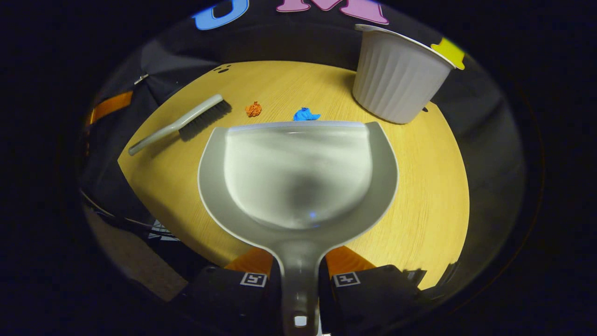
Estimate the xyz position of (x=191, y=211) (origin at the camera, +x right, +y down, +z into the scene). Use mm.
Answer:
(-191, 80, 205)

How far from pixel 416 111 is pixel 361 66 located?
6.36 inches

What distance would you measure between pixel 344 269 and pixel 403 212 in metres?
0.193

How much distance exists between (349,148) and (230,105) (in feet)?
1.079

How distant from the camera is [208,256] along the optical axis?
170 mm

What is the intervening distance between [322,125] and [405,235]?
9.34 inches

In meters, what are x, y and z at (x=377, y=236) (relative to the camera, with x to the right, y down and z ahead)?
(0.119, 0.112, 0.186)

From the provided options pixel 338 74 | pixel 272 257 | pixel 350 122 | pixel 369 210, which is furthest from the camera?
pixel 338 74

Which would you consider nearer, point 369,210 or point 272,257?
point 272,257

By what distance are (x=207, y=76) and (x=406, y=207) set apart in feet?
2.876

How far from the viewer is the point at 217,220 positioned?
0.109 m

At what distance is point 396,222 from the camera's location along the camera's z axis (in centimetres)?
19.4

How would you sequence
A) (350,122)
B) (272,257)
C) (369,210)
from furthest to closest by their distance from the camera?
(350,122) → (369,210) → (272,257)

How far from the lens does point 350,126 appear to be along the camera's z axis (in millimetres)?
167

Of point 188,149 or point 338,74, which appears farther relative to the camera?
point 338,74

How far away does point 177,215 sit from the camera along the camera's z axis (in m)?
0.199

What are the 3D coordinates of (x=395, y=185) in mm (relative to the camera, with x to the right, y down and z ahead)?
(90, 14, 119)

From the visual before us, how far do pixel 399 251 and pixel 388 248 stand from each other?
0.026 metres

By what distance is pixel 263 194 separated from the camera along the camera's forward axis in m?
0.162

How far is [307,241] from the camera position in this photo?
0.114m

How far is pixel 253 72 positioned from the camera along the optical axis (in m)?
0.414

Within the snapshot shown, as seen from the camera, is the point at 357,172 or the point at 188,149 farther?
the point at 188,149

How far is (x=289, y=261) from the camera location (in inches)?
3.61
